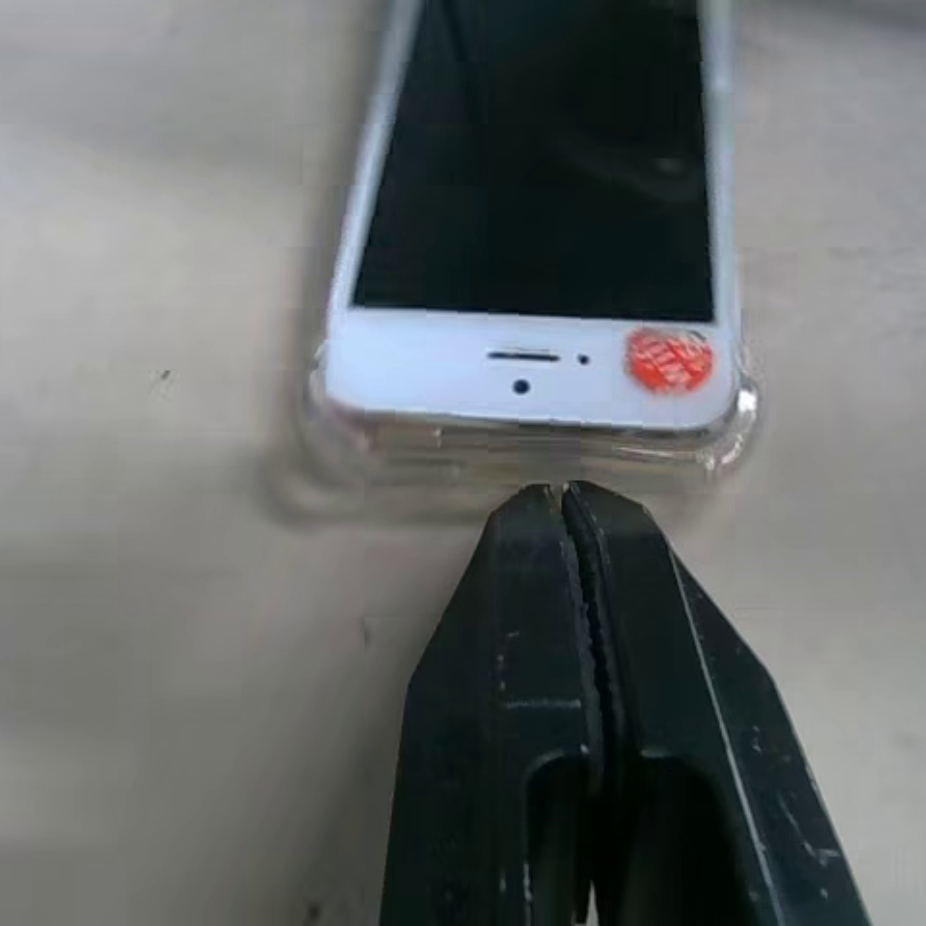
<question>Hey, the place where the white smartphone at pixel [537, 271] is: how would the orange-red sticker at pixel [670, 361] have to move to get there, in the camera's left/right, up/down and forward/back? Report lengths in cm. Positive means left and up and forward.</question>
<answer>1.8, 1.4, 0.8</answer>
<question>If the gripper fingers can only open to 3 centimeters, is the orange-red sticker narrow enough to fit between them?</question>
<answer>yes</answer>
